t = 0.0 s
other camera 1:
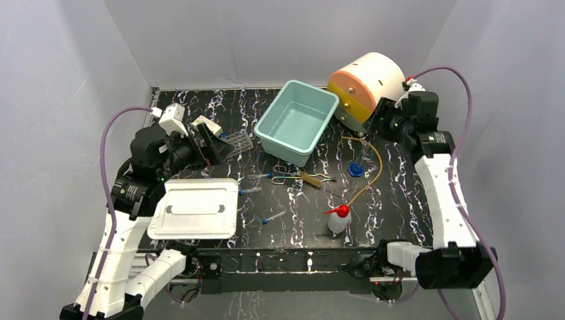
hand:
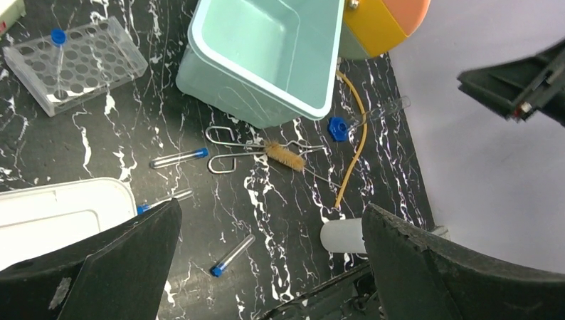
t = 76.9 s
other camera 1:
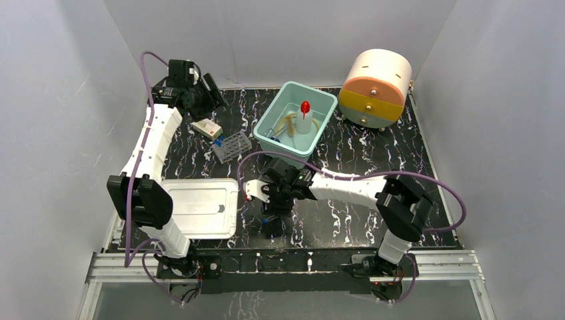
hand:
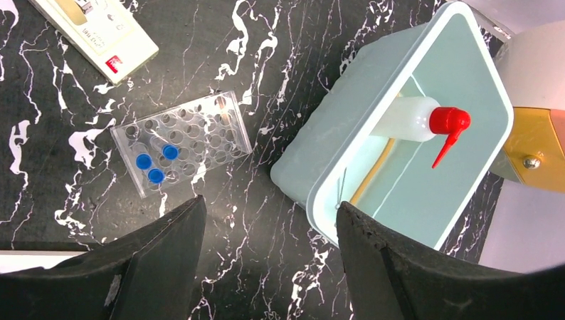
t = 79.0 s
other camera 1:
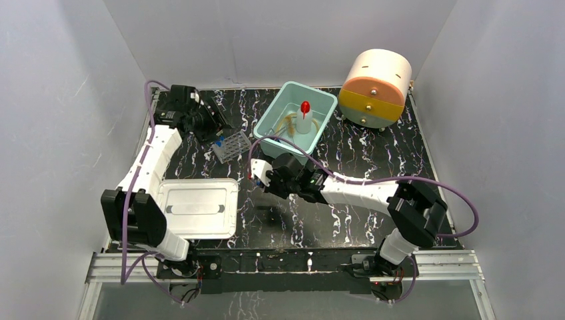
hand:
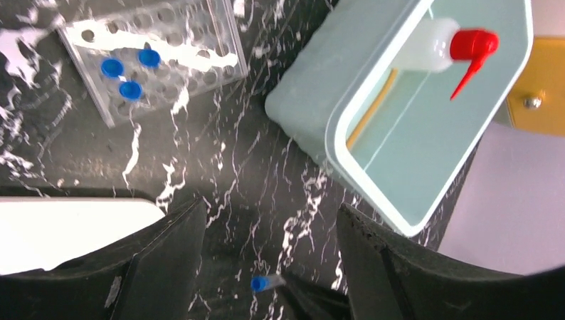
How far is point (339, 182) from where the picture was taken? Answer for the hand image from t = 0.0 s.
636 millimeters
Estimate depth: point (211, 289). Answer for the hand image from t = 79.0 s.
391 millimeters
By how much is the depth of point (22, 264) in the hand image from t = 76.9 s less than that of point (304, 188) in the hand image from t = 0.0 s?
291 millimeters
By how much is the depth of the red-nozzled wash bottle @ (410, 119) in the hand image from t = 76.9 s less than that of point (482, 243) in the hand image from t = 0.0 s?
367 millimeters
